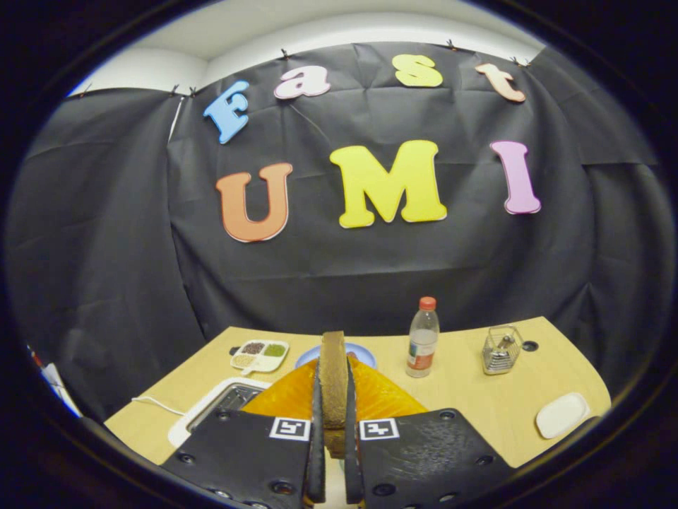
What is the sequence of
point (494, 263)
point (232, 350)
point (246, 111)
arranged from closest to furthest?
point (232, 350) → point (494, 263) → point (246, 111)

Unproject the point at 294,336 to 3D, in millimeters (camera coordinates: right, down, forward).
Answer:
(-147, 312, 701)

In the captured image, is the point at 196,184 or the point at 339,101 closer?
the point at 339,101

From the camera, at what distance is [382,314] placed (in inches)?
30.59

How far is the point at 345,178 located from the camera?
28.89 inches

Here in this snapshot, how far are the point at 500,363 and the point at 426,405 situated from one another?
0.21 m

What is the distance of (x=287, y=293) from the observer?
0.83m

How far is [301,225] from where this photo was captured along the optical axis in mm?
790

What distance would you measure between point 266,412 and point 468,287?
0.80m

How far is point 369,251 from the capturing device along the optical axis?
29.86 inches

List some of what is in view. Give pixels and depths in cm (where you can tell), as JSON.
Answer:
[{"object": "white toaster", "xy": [212, 406]}, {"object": "blue plate", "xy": [360, 350], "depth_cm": 56.5}, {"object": "wooden table", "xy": [479, 403], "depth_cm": 29.1}, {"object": "clear bottle", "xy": [422, 339]}, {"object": "white divided dish", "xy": [260, 355], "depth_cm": 57.5}, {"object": "wire holder", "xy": [501, 350]}]

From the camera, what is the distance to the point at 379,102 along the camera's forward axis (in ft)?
2.09

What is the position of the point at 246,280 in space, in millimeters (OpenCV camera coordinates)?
(-367, 116, 845)

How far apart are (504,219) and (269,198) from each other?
0.85 m

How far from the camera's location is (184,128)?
74.0 cm

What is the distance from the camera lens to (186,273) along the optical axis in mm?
847

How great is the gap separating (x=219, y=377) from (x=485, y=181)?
107.0 cm

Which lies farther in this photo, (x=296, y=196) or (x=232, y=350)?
(x=296, y=196)
